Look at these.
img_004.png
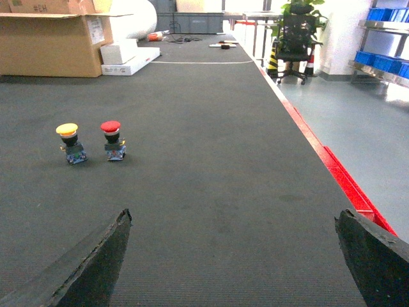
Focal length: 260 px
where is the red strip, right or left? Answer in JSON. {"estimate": "right"}
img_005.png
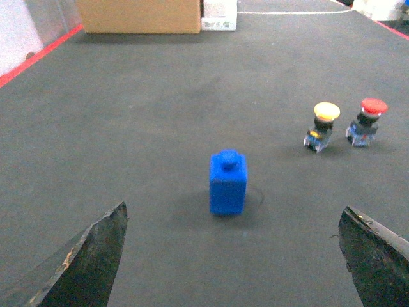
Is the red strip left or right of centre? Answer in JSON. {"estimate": "left"}
